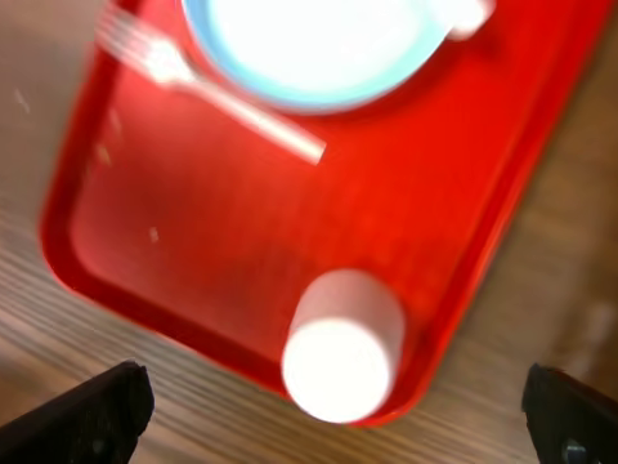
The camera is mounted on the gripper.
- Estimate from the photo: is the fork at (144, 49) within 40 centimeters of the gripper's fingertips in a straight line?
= yes
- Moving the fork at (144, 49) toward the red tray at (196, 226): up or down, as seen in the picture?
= down
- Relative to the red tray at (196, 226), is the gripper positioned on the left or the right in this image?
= right
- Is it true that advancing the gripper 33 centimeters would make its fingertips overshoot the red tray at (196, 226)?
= yes
